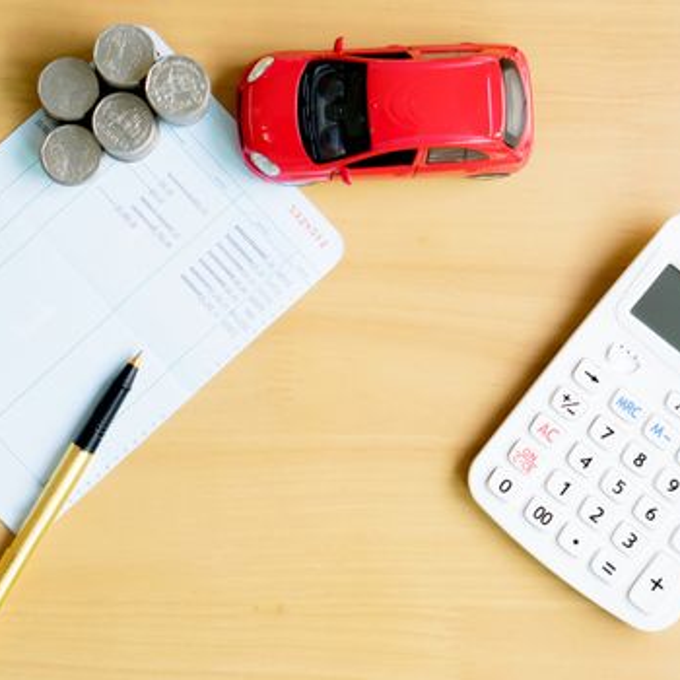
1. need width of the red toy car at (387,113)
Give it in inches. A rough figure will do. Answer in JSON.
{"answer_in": 2}
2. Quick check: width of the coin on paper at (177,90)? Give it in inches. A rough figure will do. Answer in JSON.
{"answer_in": 1}
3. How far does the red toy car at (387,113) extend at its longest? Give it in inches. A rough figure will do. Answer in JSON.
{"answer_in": 4}
